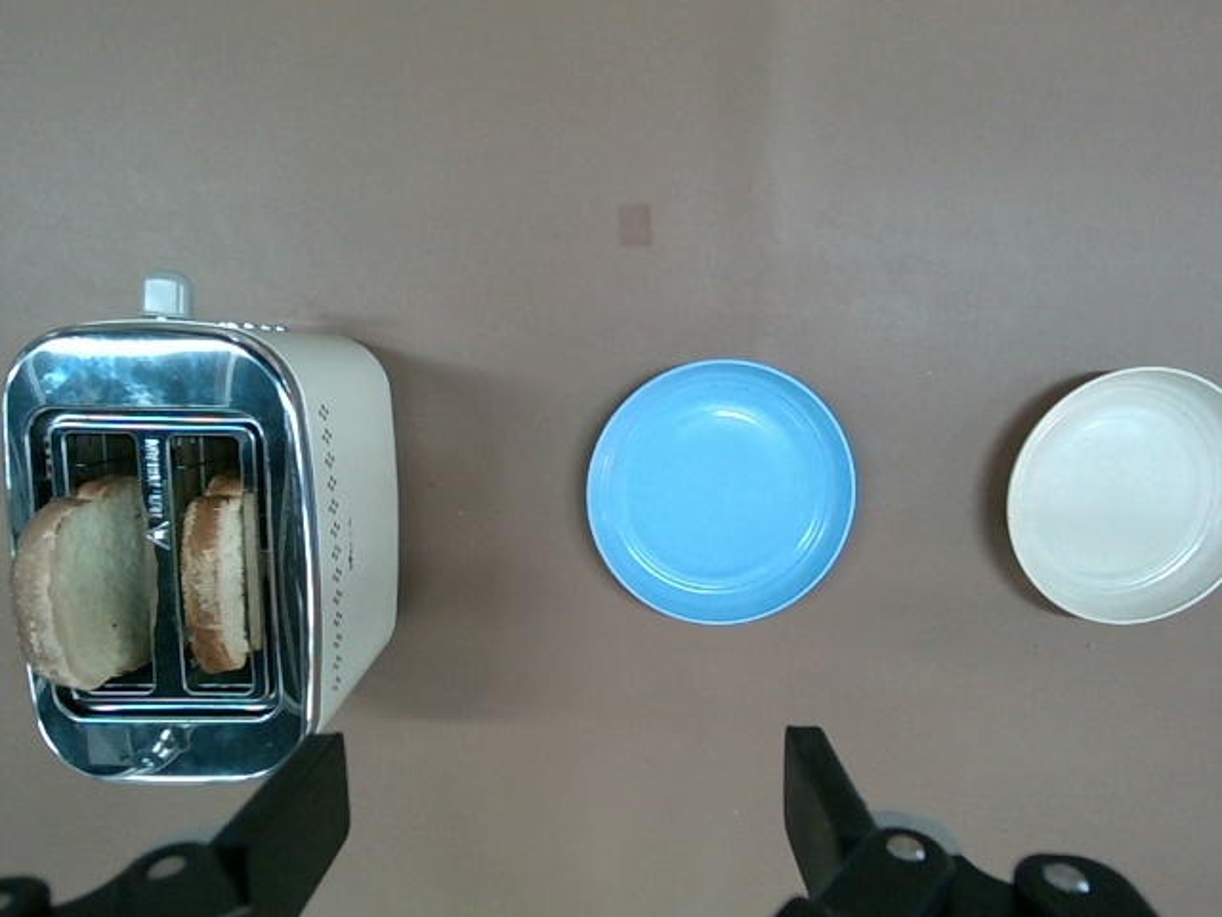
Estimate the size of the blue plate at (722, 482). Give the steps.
Actual size ≈ 19.9 cm
Opposite edges: (587, 491), (854, 491)
Size in the image = 854 − 587 = 267 px
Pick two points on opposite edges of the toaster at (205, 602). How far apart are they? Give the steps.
Actual size ≈ 24.6 cm
Opposite edges: (194, 320), (213, 780)
Size in the image = √((213 − 194)² + (780 − 320)²) = 460 px
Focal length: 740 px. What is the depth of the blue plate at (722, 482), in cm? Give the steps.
Distance from the camera = focal length × actual size / size in the image = 740 × 19.9 / 267 = 55.2 cm
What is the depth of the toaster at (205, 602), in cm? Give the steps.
Distance from the camera = focal length × actual size / size in the image = 740 × 24.6 / 460 = 39.6 cm
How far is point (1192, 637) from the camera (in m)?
0.59
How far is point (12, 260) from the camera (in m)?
0.53
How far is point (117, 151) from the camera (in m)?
0.52
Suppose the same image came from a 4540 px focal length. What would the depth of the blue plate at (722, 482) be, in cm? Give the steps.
Distance from the camera = focal length × actual size / size in the image = 4540 × 19.9 / 267 = 338.4 cm
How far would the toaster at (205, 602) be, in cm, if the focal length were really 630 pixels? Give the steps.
Distance from the camera = focal length × actual size / size in the image = 630 × 24.6 / 460 = 33.7 cm
